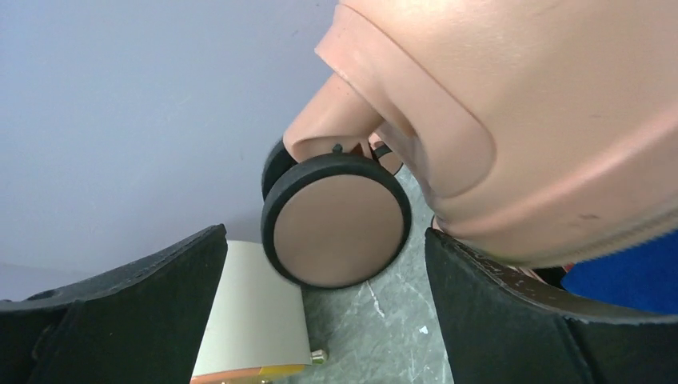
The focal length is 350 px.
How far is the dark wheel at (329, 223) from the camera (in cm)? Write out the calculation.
Real size ≈ 5.9 cm
Endpoints: (266, 251), (403, 191)
Size in the image = √((403 − 266)² + (251 − 191)²) = 150 px
Distance from the camera = focal length × real size / size in the image = 350 × 5.9 / 150 = 13.8 cm
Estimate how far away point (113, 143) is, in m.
0.415
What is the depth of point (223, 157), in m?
0.490
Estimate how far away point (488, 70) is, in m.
0.101
